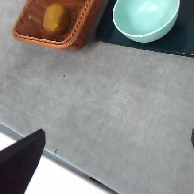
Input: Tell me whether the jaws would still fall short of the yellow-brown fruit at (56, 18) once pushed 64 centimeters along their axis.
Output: no
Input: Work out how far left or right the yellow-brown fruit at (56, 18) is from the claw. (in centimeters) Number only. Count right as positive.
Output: -13
